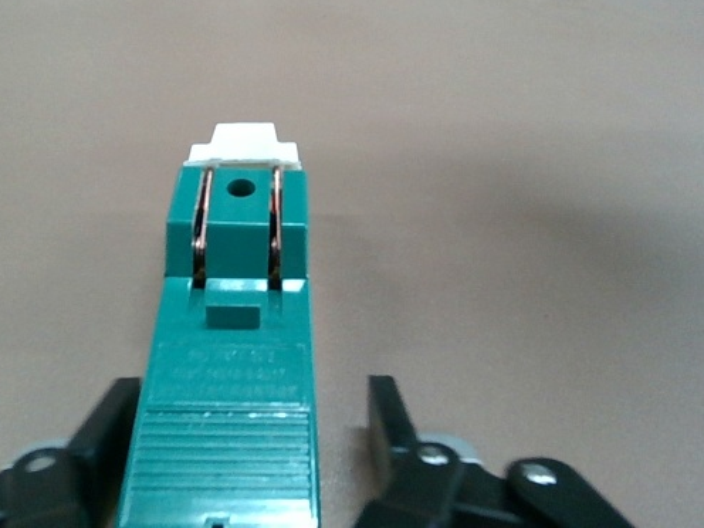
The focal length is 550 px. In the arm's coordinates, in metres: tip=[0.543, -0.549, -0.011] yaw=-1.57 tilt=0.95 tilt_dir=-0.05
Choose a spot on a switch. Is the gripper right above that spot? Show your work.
Switch: pixel (234, 321)
Going straight down, the gripper lands at: (255, 401)
Offset right in the image ≈ -0.006 m
Offset up in the image ≈ 0.004 m
Image right, in the arm's axes = (cos(yaw), sin(yaw)) = (cos(-1.57), sin(-1.57)) = (0.001, -1.000)
Image up, in the arm's axes = (-sin(yaw), cos(yaw)) = (1.000, 0.001)
Move = offset right × image right + offset up × image up = -0.006 × (0.001, -1.000) + 0.004 × (1.000, 0.001) = (0.004, 0.006) m
New position = tip + move = (0.543, -0.549) + (0.004, 0.006) = (0.547, -0.543) m
Length of the move = √(0.004² + 0.006²) = 0.007 m
Lined up (within 0.02 m)? 0.007 < 0.02, so yes
